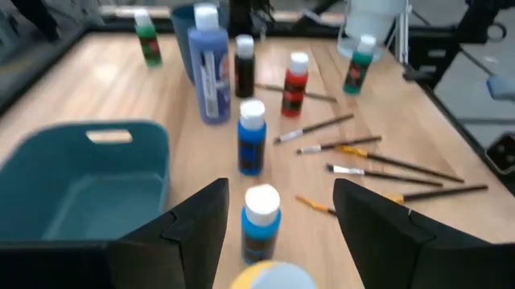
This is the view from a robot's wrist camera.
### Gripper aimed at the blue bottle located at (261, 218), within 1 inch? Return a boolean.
false

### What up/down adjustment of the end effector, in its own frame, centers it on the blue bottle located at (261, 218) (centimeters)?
down 6.3 centimeters

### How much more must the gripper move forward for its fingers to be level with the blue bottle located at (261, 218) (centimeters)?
6.9 centimeters

